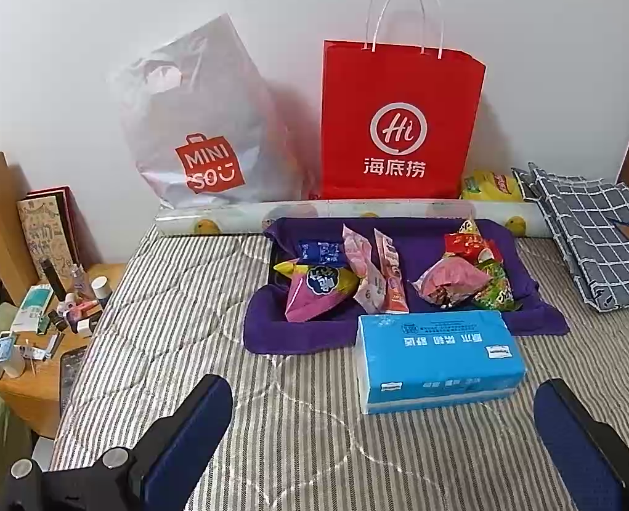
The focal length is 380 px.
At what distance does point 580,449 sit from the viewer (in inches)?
2.59

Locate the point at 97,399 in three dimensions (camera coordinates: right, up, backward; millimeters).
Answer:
(-253, -154, -355)

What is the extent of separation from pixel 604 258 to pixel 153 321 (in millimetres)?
672

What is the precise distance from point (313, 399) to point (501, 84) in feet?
2.02

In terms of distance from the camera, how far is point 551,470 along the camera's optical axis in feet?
0.88

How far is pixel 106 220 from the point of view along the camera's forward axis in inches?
30.46

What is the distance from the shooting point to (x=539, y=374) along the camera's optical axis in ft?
1.19

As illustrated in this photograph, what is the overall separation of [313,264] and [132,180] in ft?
1.71

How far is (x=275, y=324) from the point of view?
0.39 metres

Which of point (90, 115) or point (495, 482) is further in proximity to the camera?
point (90, 115)

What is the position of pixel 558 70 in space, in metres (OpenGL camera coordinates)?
(0.444, 0.367, -0.549)

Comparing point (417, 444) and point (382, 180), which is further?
point (382, 180)

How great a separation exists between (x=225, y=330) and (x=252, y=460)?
0.17 m

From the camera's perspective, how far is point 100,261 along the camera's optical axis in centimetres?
84.5

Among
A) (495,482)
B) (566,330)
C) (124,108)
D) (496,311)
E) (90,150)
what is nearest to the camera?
(495,482)

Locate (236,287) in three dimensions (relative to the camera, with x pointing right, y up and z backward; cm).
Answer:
(-10.5, -4.2, -49.7)

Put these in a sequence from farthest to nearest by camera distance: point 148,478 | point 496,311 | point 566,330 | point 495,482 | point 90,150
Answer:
point 90,150, point 566,330, point 496,311, point 495,482, point 148,478

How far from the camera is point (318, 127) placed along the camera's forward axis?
0.66 metres

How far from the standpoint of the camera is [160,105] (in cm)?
46.2

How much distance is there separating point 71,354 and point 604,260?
0.95 m

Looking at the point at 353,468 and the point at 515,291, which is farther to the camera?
the point at 515,291

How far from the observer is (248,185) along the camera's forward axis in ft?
1.84

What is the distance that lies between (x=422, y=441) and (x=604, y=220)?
0.54m
